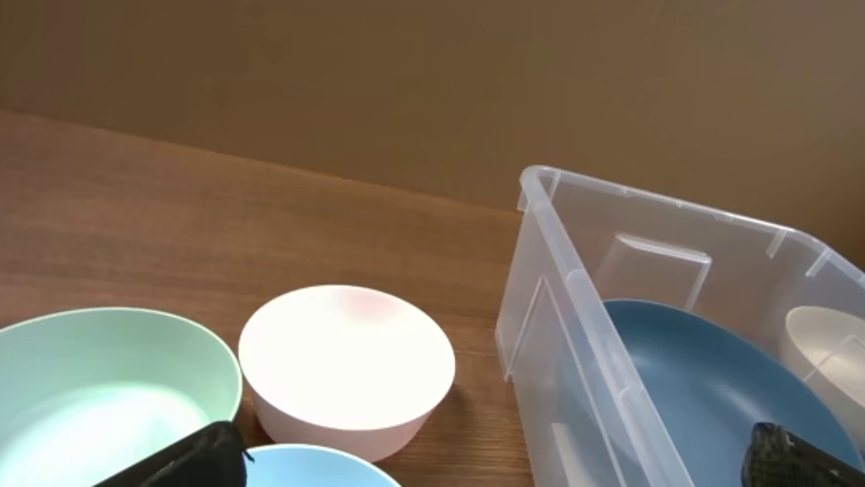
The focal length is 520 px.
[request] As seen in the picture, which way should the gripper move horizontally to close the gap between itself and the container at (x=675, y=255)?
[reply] right
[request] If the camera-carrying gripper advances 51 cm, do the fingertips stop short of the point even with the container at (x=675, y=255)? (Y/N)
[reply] N
